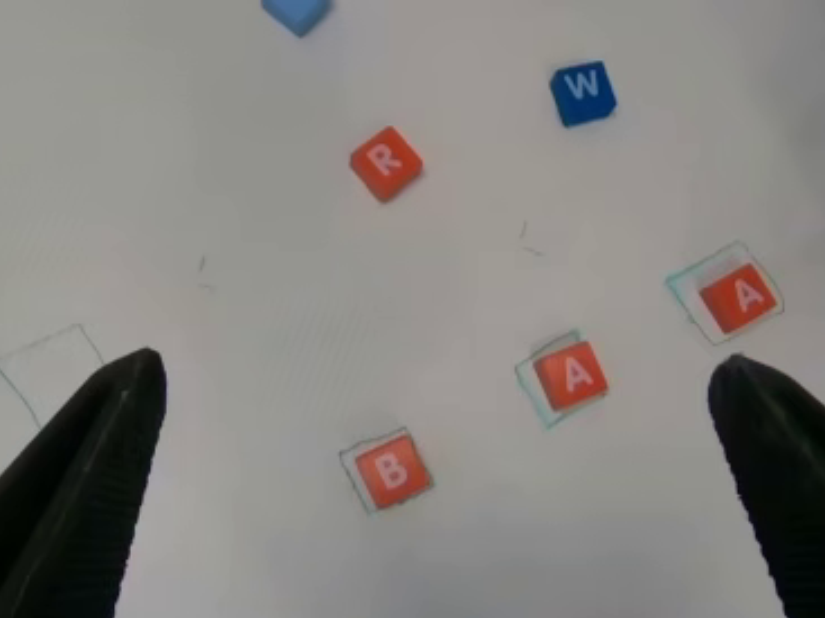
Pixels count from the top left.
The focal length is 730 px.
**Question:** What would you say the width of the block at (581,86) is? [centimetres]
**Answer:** Around 3.5 cm

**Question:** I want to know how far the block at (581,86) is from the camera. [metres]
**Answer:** Around 0.425 m

